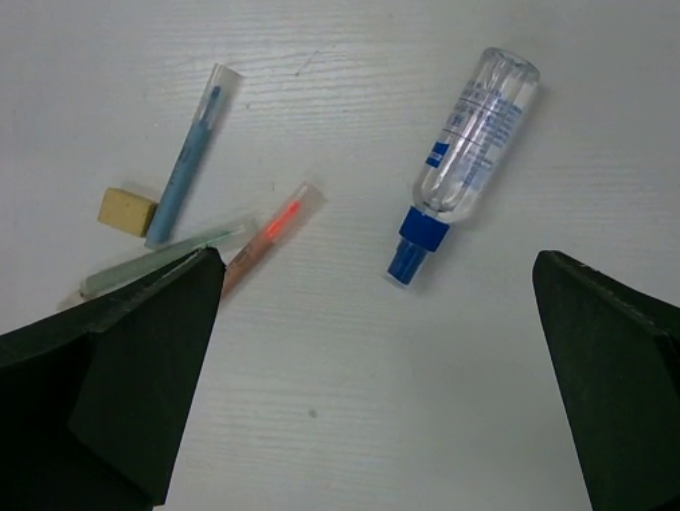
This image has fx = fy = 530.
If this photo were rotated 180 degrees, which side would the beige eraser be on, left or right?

right

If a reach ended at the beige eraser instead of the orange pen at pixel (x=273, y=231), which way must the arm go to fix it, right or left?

right

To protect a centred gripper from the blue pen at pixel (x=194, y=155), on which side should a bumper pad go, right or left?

left

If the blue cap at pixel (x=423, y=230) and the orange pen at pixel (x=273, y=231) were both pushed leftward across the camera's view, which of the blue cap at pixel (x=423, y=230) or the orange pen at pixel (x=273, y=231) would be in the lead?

the orange pen

